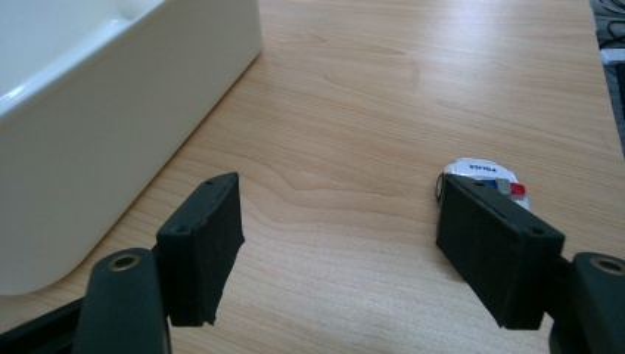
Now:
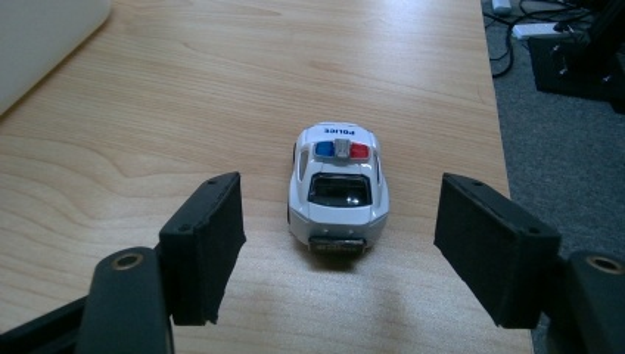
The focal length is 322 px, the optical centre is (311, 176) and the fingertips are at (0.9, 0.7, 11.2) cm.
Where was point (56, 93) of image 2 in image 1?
[228, 114]
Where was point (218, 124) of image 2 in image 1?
[364, 150]
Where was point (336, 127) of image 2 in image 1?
[479, 164]
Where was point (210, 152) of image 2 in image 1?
[360, 174]
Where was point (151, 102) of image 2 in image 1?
[304, 127]
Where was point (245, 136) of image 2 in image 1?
[388, 163]
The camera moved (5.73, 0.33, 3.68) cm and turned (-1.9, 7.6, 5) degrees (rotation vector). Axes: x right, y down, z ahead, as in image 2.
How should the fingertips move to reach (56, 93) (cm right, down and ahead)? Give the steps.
In image 1: (228, 114)
Lens distortion: small
With the camera's turn undone = (228, 114) rotated by (1.9, -7.6, -5) degrees = (174, 110)
Disparity in x = 174 - 56 = 118 px
Pixels from centre = 174 - 311 = -137 px
Depth = (focal length × move right - pixels from centre × move ahead) / disparity = (322 × 5.73 - (-137) × 3.68) / 118 = (1845.06 - (-504.16)) / 118 = 2349.22 / 118 = 19.9 cm
Right of the camera ≈ -16.0 cm
Down from the camera ≈ -5.2 cm
Offset = (right, down, depth) - fingertips = (-16.0, -5.2, 19.9) - (0.9, 0.7, 11.2) = (-16.9, -5.9, 8.7) cm
Would the fingertips close on that exact spot? no
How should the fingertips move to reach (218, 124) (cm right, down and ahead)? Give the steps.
In image 1: (364, 150)
Lens distortion: small
With the camera's turn undone = (364, 150) rotated by (1.9, -7.6, -5) degrees = (318, 137)
Disparity in x = 318 - 218 = 100 px
Pixels from centre = 318 - 311 = 7 px
Depth = (focal length × move right - pixels from centre × move ahead) / disparity = (322 × 5.73 - 7 × 3.68) / 100 = (1845.06 - 25.76) / 100 = 1819.3 / 100 = 18.2 cm
Right of the camera = (x - centre x) × depth / focal length = (218 - 311) × 18.2 / 322 = -5.3 cm
Down from the camera = (y - centre y) × depth / focal length = (124 - 176) × 18.2 / 322 = -2.9 cm
Offset = (right, down, depth) - fingertips = (-5.3, -2.9, 18.2) - (0.9, 0.7, 11.2) = (-6.2, -3.6, 7.0) cm
Would the fingertips close on that exact spot? no
